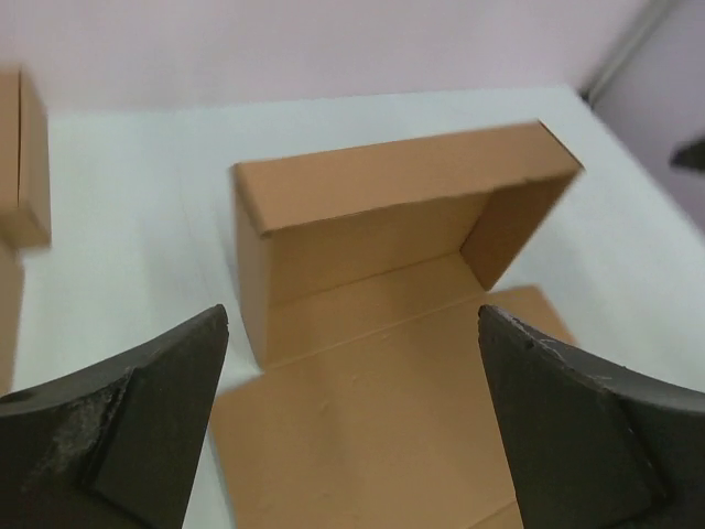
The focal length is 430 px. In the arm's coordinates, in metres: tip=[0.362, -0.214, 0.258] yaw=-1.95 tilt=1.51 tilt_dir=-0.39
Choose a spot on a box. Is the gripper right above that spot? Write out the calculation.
Box: pixel (25, 215)
Going straight down, the gripper lands at: (306, 464)
Error right in the image ≈ -0.249 m
Error up in the image ≈ 0.172 m
Image right, in the arm's axes = (cos(yaw), sin(yaw)) = (cos(-1.95), sin(-1.95)) = (-0.370, -0.929)
Image up, in the arm's axes = (-sin(yaw), cos(yaw)) = (0.929, -0.370)
Move = error right × image right + error up × image up = -0.249 × (-0.370, -0.929) + 0.172 × (0.929, -0.370) = (0.252, 0.168) m
New position = tip + move = (0.362, -0.214) + (0.252, 0.168) = (0.614, -0.046) m
Distance to move = √(0.252² + 0.168²) = 0.303 m
Lined up (within 0.02 m)? 0.303 ≥ 0.02, so no
